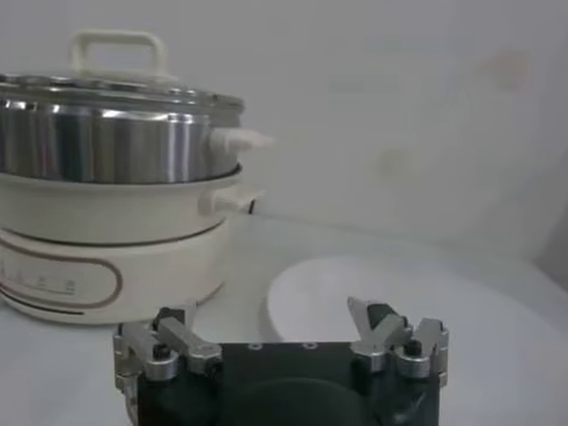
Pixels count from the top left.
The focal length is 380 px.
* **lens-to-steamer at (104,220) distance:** 33.1 cm.
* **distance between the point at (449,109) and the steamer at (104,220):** 59.5 cm.
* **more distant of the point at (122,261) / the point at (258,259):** The point at (258,259).
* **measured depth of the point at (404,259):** 64.8 cm.
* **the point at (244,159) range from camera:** 77.1 cm.
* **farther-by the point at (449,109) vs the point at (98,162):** 36.8 cm.
